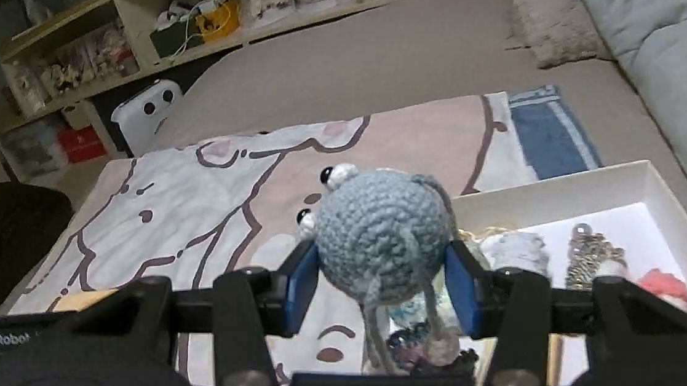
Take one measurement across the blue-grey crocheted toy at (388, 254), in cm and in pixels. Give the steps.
Real size ~ 4.0 cm
Edges: (332, 284), (455, 220)
Apparent size = sqrt((455 - 332)**2 + (284 - 220)**2) = 139 px
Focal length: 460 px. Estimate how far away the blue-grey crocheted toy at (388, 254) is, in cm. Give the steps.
Distance from the camera = focal length * real size / apparent size = 460 * 4.0 / 139 = 13.2 cm
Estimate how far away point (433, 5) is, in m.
1.054
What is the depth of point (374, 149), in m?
0.607
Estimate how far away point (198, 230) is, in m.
0.557
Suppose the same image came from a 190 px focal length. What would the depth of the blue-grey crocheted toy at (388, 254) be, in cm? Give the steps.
Distance from the camera = focal length * real size / apparent size = 190 * 4.0 / 139 = 5.5 cm
